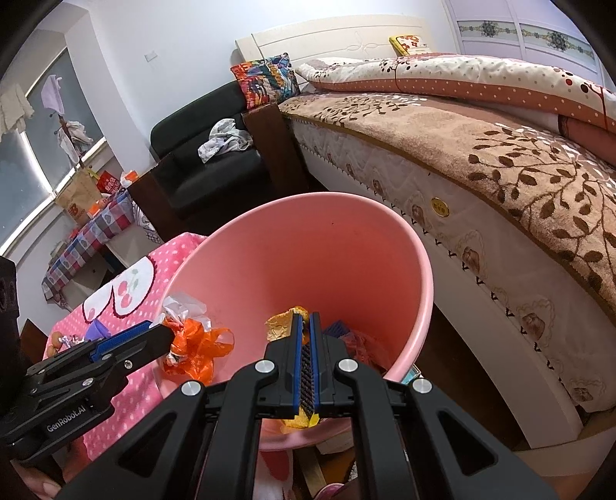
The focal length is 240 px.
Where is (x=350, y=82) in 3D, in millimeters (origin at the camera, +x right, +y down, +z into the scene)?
(181, -737, 764)

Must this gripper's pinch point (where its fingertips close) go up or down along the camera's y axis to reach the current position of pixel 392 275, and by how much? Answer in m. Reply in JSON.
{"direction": "up", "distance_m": 0.024}

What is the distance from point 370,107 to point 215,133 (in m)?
1.03

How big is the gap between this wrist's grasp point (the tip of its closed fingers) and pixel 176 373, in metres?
0.10

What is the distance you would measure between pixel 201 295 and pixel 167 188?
1.15 meters

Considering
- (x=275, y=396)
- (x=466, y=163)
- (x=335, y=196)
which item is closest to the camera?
(x=275, y=396)

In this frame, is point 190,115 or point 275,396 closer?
point 275,396

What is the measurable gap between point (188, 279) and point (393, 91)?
78.2cm

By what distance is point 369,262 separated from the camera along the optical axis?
0.23m

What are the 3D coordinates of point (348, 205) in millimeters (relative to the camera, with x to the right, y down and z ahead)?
(38, -51, 209)

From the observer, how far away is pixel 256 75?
114.9 centimetres

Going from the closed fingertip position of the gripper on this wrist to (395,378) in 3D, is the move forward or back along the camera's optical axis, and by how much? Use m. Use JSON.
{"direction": "back", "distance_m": 0.039}

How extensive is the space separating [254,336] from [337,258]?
14.3cm

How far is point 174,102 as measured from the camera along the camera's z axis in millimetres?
1277

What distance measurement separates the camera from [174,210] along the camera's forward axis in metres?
1.10

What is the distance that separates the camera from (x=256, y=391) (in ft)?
0.22

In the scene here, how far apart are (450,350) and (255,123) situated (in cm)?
117.6

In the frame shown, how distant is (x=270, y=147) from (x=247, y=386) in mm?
1189

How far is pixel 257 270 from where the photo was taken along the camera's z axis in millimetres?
271

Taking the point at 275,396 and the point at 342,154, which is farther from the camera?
the point at 342,154

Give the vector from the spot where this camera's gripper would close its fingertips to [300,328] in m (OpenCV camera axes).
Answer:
(-0.004, -0.006, -0.023)

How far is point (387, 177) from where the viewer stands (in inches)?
19.21

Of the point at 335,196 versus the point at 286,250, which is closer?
the point at 335,196

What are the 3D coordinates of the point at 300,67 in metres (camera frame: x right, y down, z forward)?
(-0.039, -1.209, 1.114)

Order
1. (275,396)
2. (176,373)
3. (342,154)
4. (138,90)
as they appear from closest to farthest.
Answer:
(275,396) → (176,373) → (342,154) → (138,90)

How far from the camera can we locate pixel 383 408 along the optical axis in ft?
0.18

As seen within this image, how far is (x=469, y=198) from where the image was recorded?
10.75 inches
